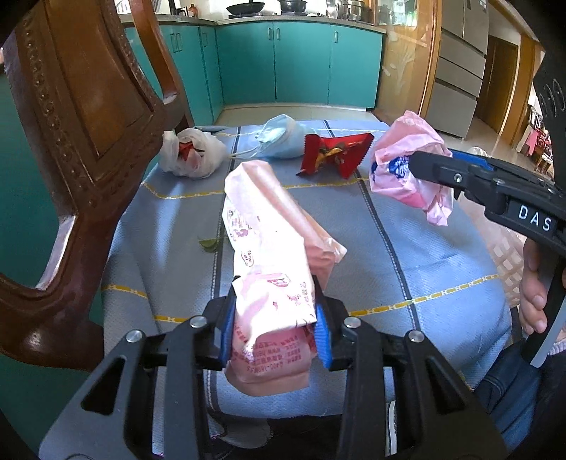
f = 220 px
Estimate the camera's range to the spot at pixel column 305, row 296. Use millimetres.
92
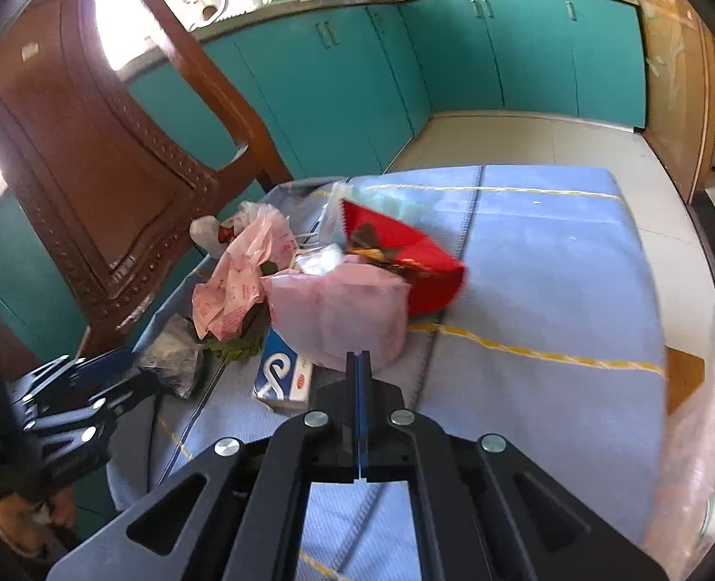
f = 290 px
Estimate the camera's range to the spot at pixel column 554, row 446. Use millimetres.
102
